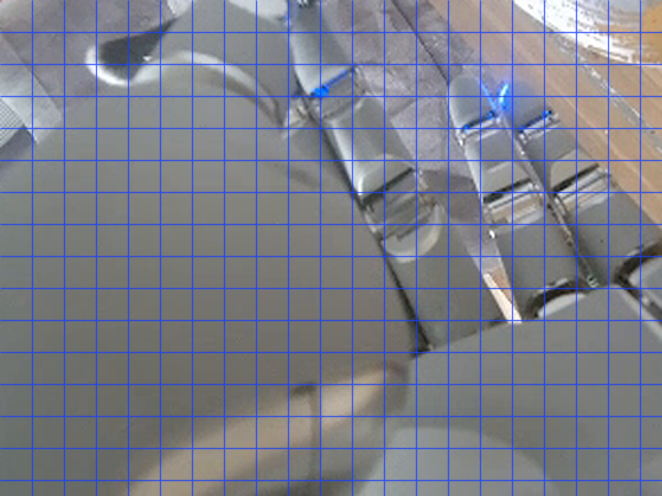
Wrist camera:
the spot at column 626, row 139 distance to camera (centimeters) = 28.3
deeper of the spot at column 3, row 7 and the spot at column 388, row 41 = spot at column 3, row 7
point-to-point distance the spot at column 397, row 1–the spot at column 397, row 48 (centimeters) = 5.0
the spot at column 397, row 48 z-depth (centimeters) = 55.7
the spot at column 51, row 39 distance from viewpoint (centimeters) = 70.4
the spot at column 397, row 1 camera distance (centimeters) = 55.3
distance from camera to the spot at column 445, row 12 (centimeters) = 48.6
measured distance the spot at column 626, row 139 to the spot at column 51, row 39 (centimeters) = 68.0
